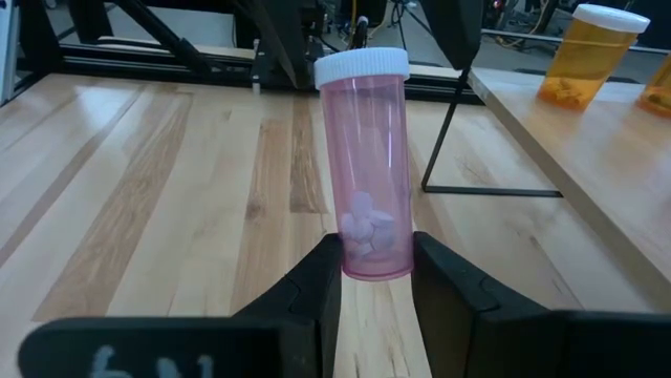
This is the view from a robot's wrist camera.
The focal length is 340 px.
more remote of point (x=176, y=202) and point (x=420, y=106): Point (x=420, y=106).
measured depth of point (x=624, y=124): 0.256 meters.
point (x=537, y=348) depth (from camera): 0.046 meters.
point (x=60, y=257) depth estimate: 0.274 meters.
camera proximity point (x=606, y=127) vs point (x=131, y=239): Point (x=606, y=127).
point (x=131, y=239)–point (x=606, y=127) distance: 0.394 meters.
